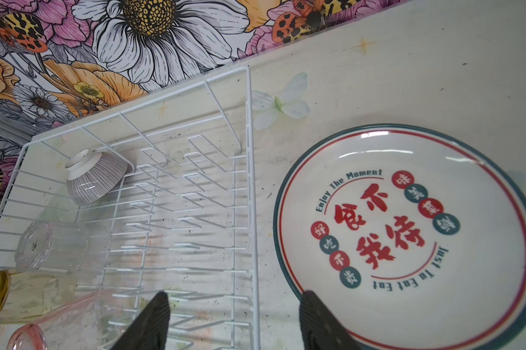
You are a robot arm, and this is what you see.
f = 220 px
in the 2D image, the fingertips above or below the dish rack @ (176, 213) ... Below
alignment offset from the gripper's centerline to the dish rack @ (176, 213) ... Left 9.1cm; down 12.0cm
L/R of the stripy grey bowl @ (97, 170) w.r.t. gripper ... Left
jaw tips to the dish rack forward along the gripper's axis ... 23.5cm
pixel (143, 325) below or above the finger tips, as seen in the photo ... Below
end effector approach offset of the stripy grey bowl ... 28.2cm
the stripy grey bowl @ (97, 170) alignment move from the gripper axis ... Left 23.2cm; down 6.8cm
